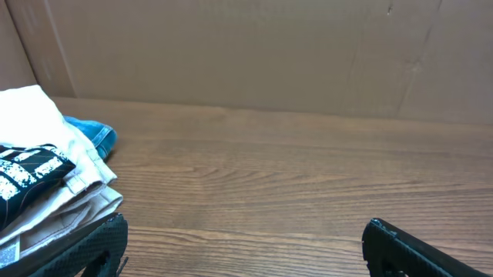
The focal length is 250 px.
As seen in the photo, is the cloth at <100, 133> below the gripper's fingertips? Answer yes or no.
No.
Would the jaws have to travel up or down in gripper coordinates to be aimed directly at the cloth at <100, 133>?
Go down.
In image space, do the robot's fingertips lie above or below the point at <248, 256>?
In the photo, the robot's fingertips are above the point at <248, 256>.
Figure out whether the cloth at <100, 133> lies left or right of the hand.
left
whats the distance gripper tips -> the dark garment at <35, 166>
The gap is 23.8 cm.
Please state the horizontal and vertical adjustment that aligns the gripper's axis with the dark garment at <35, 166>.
You'd move 19.6 cm left and 5.2 cm down.
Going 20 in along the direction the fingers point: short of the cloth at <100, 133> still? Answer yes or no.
No
